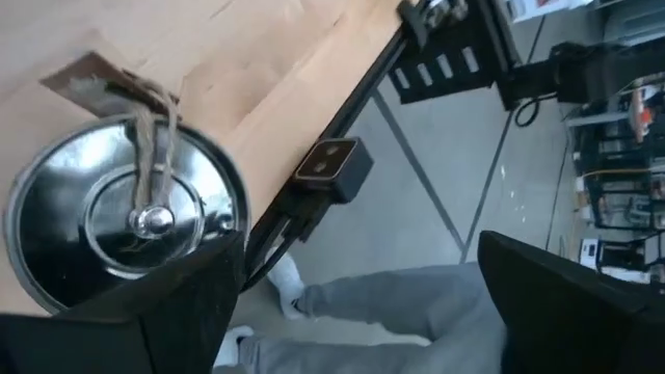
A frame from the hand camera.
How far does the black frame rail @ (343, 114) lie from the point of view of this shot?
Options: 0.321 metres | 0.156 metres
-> 0.321 metres
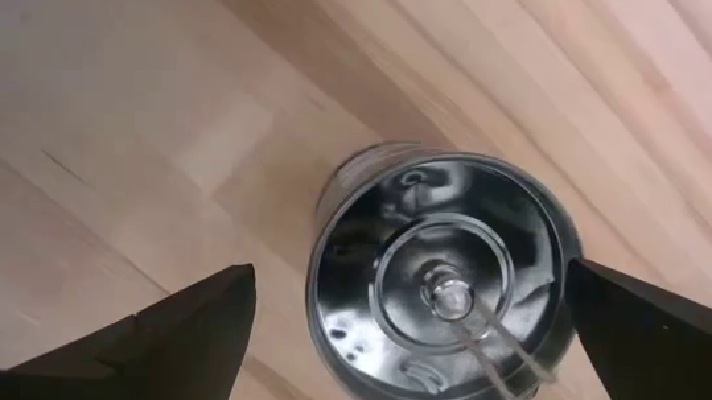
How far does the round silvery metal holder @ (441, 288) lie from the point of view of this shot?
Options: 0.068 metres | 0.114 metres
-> 0.114 metres
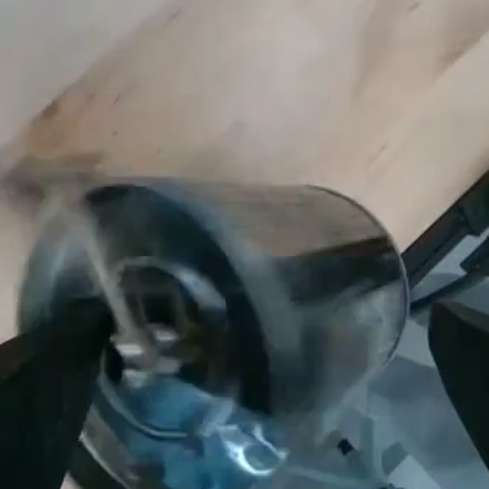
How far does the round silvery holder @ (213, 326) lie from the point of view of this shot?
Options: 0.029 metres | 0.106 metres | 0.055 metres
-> 0.106 metres
